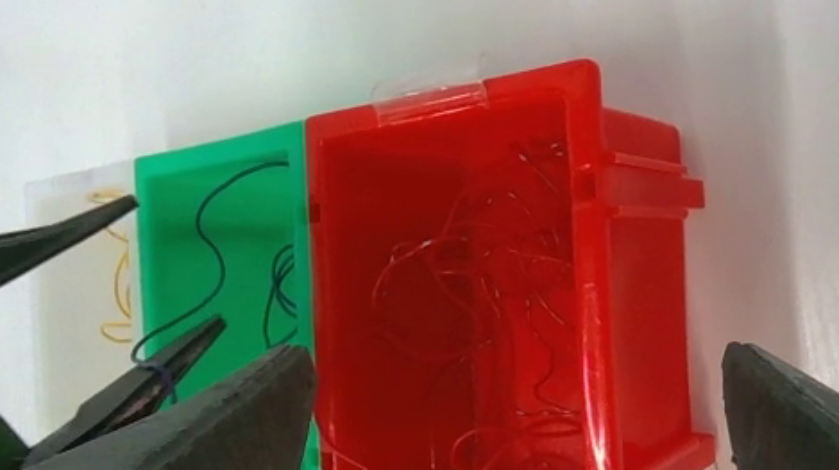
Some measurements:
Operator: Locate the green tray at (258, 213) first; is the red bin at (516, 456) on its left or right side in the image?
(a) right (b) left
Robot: a
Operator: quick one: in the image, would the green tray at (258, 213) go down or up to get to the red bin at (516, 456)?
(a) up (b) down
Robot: b
